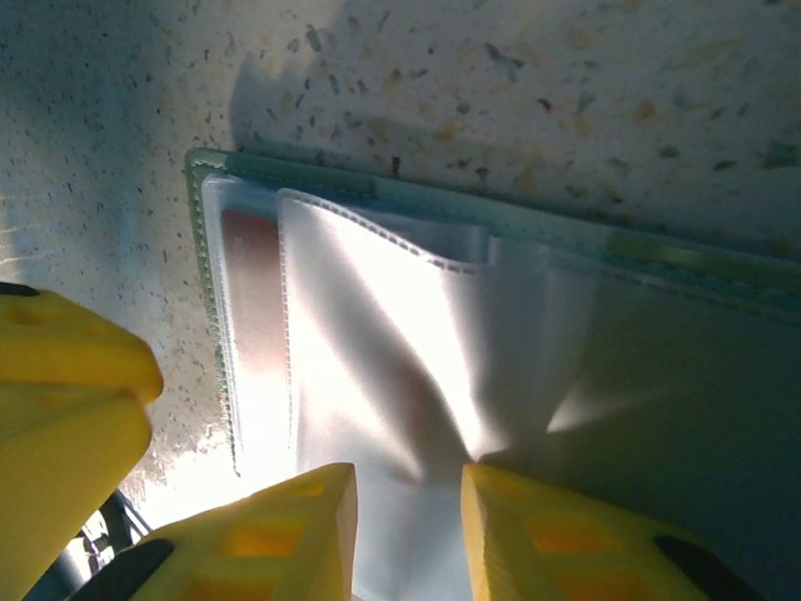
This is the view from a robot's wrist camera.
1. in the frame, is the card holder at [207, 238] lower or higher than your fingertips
In the frame, the card holder at [207, 238] appears higher than the fingertips.
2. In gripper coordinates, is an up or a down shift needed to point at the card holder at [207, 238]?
Move up.
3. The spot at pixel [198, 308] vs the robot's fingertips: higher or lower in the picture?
In the picture, the spot at pixel [198, 308] appears higher than the robot's fingertips.
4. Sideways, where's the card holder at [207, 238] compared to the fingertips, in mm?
55 millimetres to the left, roughly.
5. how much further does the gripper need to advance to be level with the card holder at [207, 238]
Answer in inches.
About 2.4 inches.
